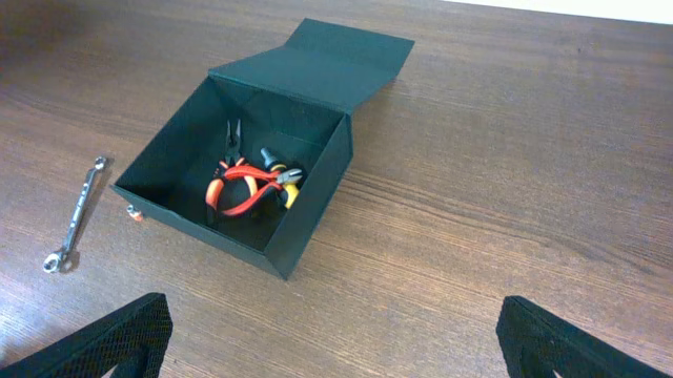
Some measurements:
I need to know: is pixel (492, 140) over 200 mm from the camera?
yes

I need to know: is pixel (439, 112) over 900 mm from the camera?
no

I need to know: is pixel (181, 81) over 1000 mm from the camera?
no

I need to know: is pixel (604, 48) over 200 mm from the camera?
yes

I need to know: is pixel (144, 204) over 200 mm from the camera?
yes

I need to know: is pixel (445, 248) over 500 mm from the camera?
no

